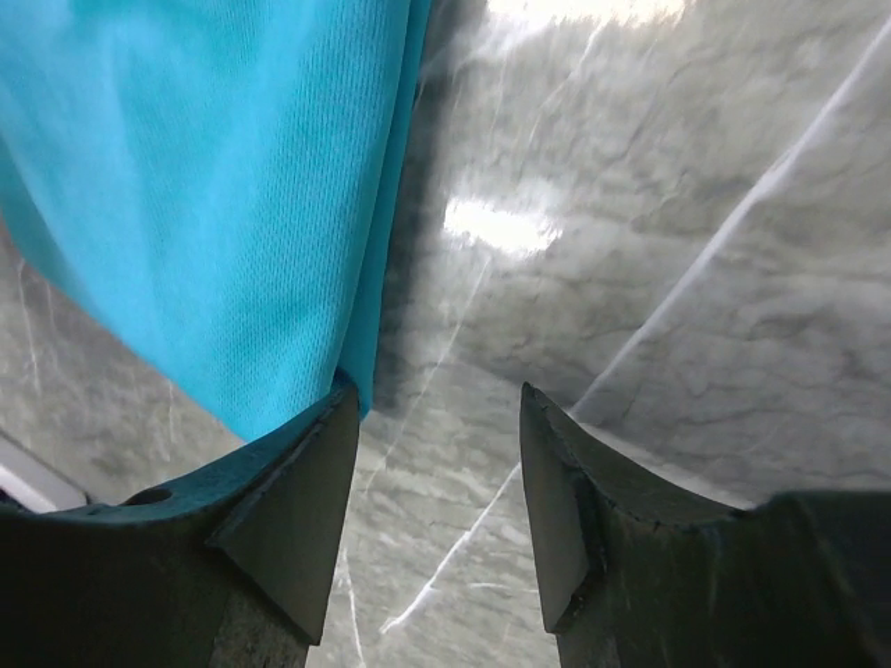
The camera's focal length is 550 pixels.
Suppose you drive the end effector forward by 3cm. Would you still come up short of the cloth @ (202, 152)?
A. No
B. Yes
B

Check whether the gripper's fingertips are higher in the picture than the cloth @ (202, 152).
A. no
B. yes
A

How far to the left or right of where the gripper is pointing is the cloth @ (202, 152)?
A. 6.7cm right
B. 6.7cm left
B

